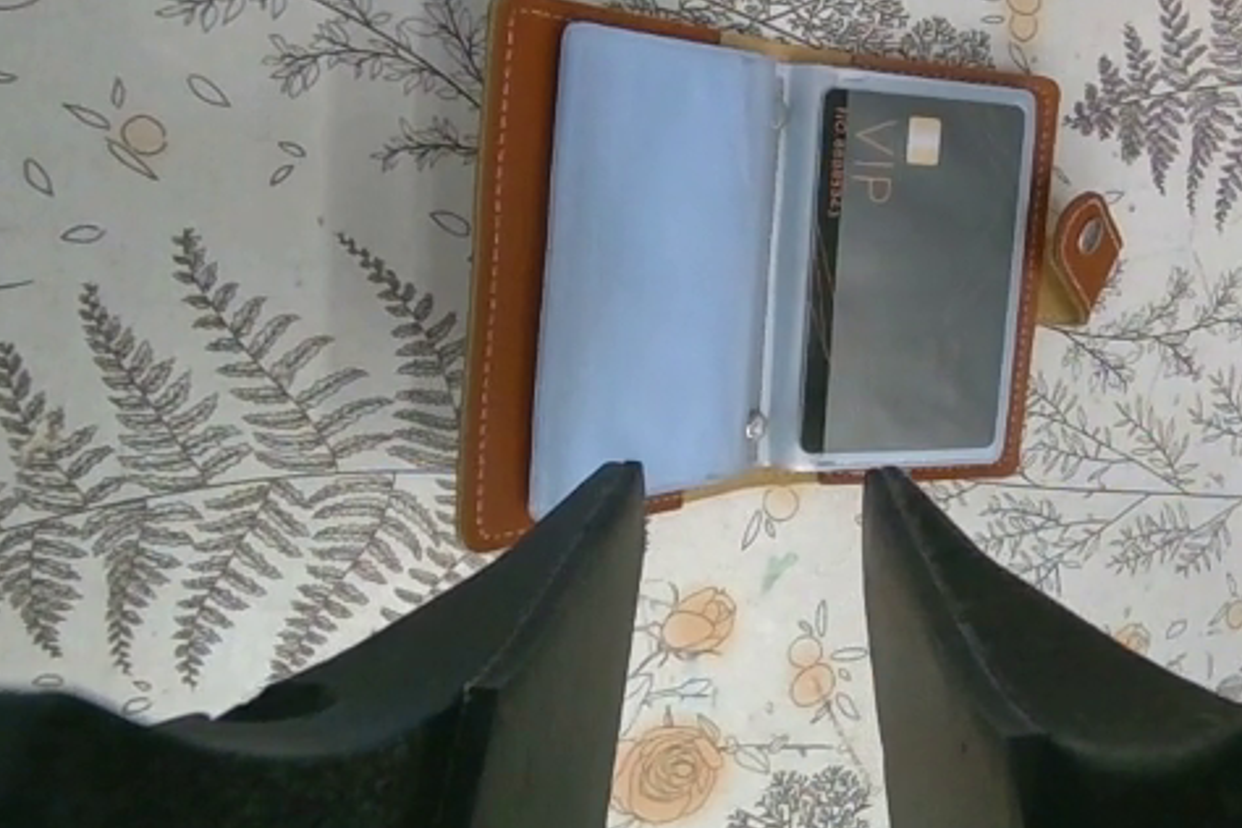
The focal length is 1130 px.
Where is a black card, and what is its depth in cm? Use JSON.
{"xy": [923, 155], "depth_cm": 26.7}
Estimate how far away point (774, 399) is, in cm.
26.4
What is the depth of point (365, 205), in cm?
22.8
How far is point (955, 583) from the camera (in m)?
0.10
